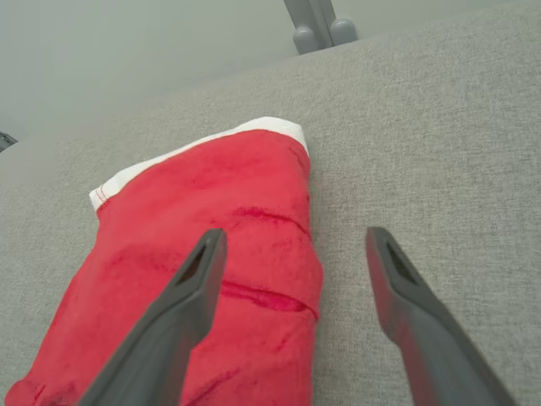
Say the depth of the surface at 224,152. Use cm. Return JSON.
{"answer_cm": 21.0}
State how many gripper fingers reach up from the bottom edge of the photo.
two fingers
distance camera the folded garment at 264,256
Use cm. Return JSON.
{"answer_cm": 16.4}
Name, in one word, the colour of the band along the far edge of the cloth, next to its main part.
white
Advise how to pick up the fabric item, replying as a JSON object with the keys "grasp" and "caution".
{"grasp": "pinch a raised fold or edge of the fabric between the fingers", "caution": "lift slowly, since the soft cloth may unfold or slip"}
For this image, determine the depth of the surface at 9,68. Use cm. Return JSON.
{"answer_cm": 86.5}
